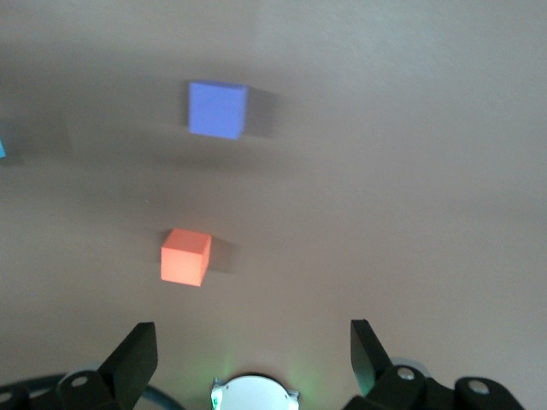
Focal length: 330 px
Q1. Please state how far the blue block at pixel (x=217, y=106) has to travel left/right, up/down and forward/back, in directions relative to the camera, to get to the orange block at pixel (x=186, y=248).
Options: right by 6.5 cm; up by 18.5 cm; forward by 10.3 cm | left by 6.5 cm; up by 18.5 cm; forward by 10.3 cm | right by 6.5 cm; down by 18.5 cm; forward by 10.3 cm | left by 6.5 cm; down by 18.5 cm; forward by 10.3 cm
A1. left by 6.5 cm; down by 18.5 cm; forward by 10.3 cm

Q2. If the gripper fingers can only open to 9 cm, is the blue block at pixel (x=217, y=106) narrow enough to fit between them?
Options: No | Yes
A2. Yes

